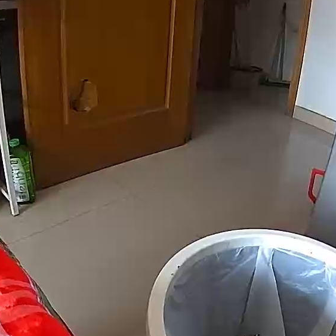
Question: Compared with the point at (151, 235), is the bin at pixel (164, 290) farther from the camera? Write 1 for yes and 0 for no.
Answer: 0

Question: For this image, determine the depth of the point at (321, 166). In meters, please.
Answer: 1.81 m.

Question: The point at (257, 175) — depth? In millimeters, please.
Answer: 1598 mm.

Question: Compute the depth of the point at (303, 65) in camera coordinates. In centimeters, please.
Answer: 235 cm.

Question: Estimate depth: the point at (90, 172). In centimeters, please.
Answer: 145 cm.

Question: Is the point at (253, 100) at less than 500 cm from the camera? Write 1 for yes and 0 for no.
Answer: 1

